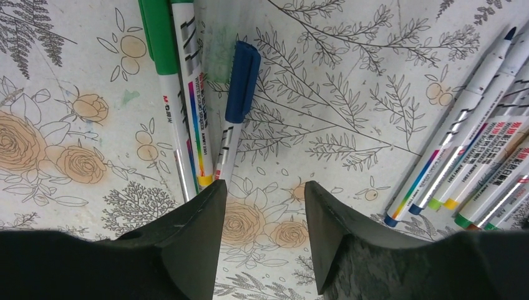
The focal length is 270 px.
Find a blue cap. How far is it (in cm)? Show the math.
Pixel: (247, 60)
Opposite edges: (237, 123), (249, 44)
Span in the image = √((249 − 237)² + (123 − 44)²) = 80 px
Physical span ≈ 4.1 cm
Distance from the camera = focal length × physical span / span in the image = 270 × 4.1 / 80 = 13.8 cm
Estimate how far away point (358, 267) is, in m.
0.062
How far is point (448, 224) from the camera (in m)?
0.205
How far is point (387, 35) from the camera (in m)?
0.142
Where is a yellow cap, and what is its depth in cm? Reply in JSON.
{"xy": [450, 204], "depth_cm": 18.5}
